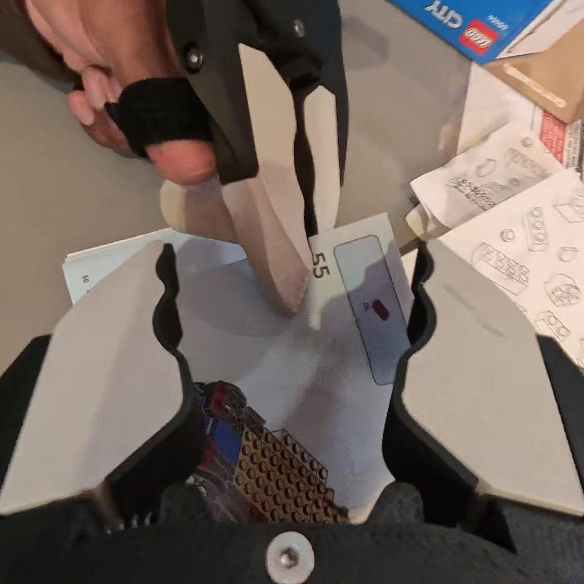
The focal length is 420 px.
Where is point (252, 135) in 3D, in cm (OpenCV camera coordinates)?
(-1.2, -4.9, 12.8)

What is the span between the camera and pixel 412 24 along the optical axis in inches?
11.10

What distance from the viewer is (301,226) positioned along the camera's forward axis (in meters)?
0.148

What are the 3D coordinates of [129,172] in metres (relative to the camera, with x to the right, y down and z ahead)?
(-0.090, -0.068, 0.231)

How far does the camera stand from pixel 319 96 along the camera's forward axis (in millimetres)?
163

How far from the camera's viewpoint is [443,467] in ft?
0.218

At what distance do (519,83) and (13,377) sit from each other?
339 millimetres

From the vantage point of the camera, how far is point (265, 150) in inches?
5.24

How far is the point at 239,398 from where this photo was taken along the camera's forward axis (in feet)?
0.535

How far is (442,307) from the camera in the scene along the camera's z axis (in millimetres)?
96

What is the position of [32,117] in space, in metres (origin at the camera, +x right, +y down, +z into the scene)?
(-0.141, -0.096, 0.226)

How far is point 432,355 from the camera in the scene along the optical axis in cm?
8.4

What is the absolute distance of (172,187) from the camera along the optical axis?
0.535ft
